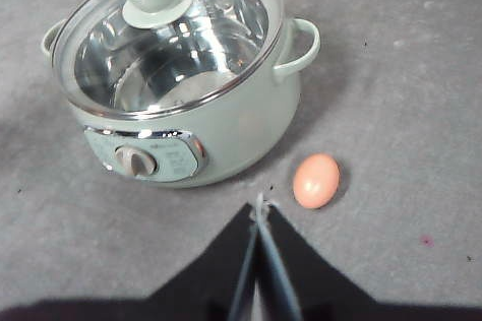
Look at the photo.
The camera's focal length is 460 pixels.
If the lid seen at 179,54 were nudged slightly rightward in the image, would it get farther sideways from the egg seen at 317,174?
No.
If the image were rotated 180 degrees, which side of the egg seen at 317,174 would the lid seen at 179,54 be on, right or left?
Right.
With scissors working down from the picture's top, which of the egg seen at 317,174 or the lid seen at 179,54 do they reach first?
The lid.
